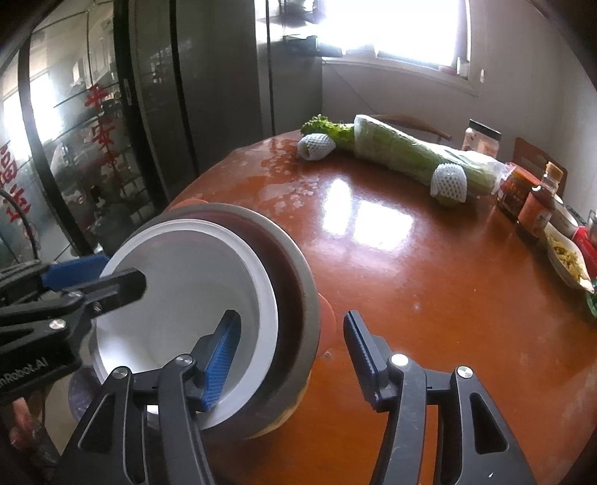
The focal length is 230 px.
Input: Report the depth value at the gray bowl located at (x=299, y=284). Give it in centimetres.
Output: about 11.1 cm
Input: Is the distance from the camera to the point at (x=185, y=290) smaller than the distance from the camera to the point at (x=286, y=405)? (Y/N)
Output: N
Input: What is the range offset of the point at (x=204, y=178) behind the round table located at (x=429, y=269)? Give it in centimetres.
Output: about 15.2 cm
Input: What depth does the camera see the white bowl located at (x=187, y=291) at? Give it in centimetres.
Output: about 13.4 cm
Input: If I'm looking through this camera, how far away is the point at (x=168, y=338)? Give it in centimetres.
Output: about 12.5 cm
Input: Does the camera see the point at (x=296, y=388) from a shorter distance than the point at (x=388, y=254)? (Y/N)
Output: Y
Input: Work out how far the point at (x=415, y=255) is from the camera's viewpoint. Give it in centimetres.
Output: about 23.3 cm
